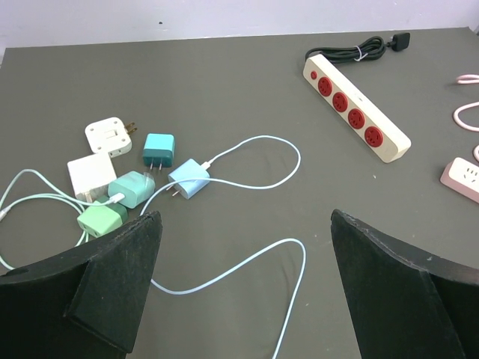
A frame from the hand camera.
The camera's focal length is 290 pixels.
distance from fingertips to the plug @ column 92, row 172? 31.5 centimeters
